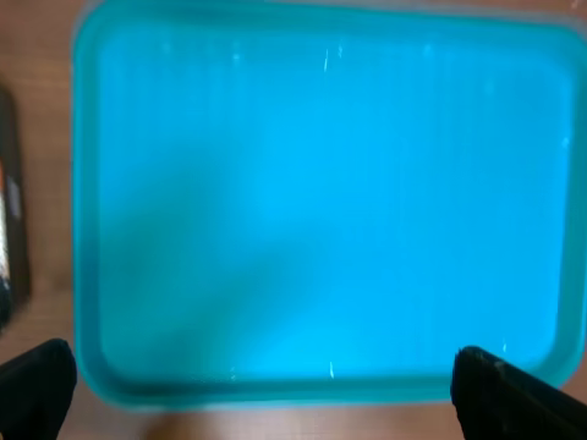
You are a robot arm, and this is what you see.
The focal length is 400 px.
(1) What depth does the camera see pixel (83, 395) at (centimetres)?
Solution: Roughly 29.1 centimetres.
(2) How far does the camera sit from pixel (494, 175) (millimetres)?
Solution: Roughly 345 millimetres.
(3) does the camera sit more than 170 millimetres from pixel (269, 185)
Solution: Yes.
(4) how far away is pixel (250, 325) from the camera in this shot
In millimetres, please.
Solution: Roughly 313 millimetres.
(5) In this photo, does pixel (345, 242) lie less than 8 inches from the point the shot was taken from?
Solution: No.
